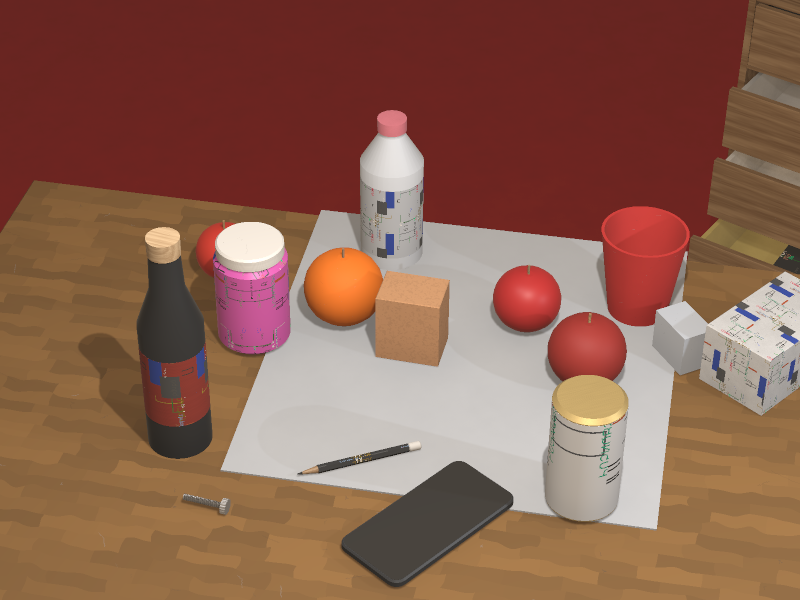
depth of the spot at (631, 348)
Use metres. Reply in plain English.
The spot at (631, 348) is at a depth of 1.83m.
How far is the can at pixel (586, 447) to the cup at pixel (640, 274), in metres? Reply in plain English.
The distance from the can at pixel (586, 447) to the cup at pixel (640, 274) is 0.28m.
Using depth, how far is the box at pixel (756, 346) from the pencil at pixel (363, 458), in metres? Reply in plain English.
The box at pixel (756, 346) and the pencil at pixel (363, 458) are 0.38m apart.
Between the spot at (737, 260) and the can at pixel (586, 447), which is further from where the shot was taken? Reply in plain English.
Between the can at pixel (586, 447) and the spot at (737, 260), the one lying at greater depth is the spot at (737, 260).
how far is it the spot at (695, 149) to the spot at (307, 294)
Use metres. Reply in plain English.
The Euclidean distance from the spot at (695, 149) to the spot at (307, 294) measures 2.12m.
If I'm looking through this camera, how far away is the cup at pixel (640, 274), in metres? Reply in plain English.
The camera's distance to the cup at pixel (640, 274) comes out to 1.81m.
